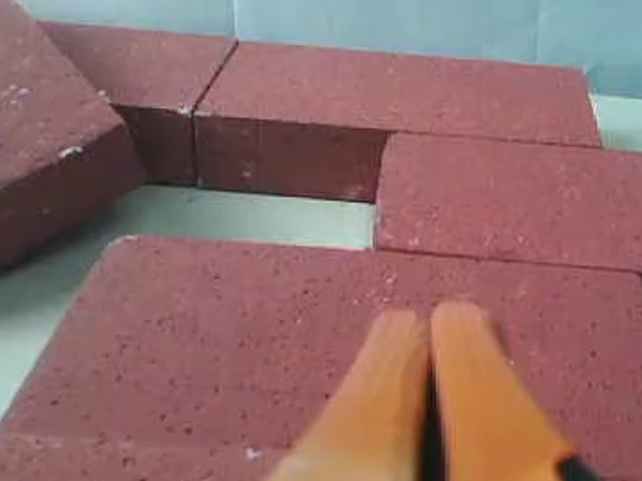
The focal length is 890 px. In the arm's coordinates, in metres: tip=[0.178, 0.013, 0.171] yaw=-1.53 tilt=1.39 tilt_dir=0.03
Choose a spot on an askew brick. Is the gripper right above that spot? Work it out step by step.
Askew brick: pixel (293, 120)
Going straight down, the gripper lands: below the image
Gap right in the image ~ -0.071 m
Gap up in the image ~ 0.358 m
Image right, in the arm's axes = (cos(yaw), sin(yaw)) = (cos(-1.53), sin(-1.53)) = (0.041, -0.999)
Image up, in the arm's axes = (-sin(yaw), cos(yaw)) = (0.999, 0.041)
Move = gap right * image right + gap up * image up = -0.071 * (0.041, -0.999) + 0.358 * (0.999, 0.041) = (0.355, 0.086) m
Target = tip + move = (0.178, 0.013) + (0.355, 0.086) = (0.533, 0.099) m
Length of the move = sqrt(0.355**2 + 0.086**2) = 0.365 m
Lined up (within 0.02 m)? 0.365 >= 0.02, so no
